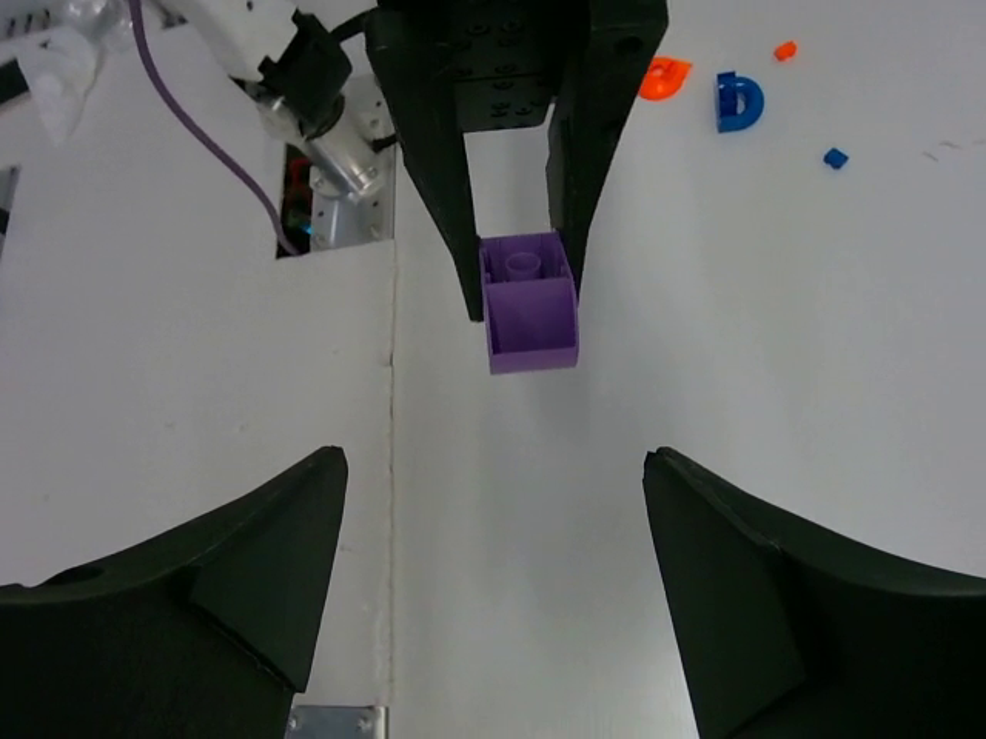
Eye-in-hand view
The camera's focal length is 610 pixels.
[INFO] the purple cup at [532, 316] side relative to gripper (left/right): Right.
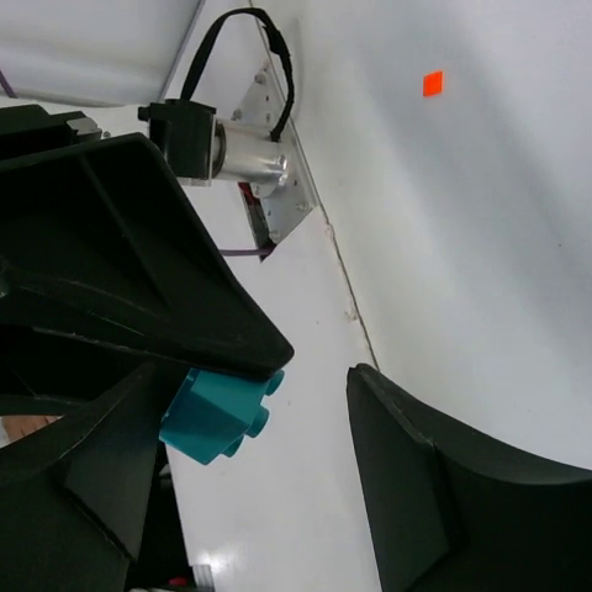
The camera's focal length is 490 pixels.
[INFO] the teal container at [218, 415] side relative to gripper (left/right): Left.
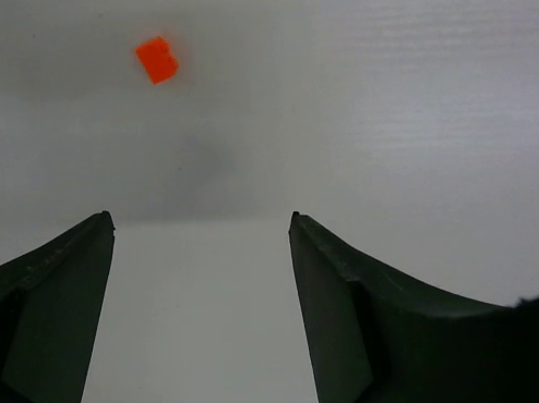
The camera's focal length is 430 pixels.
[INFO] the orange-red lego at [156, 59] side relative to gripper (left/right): Left.
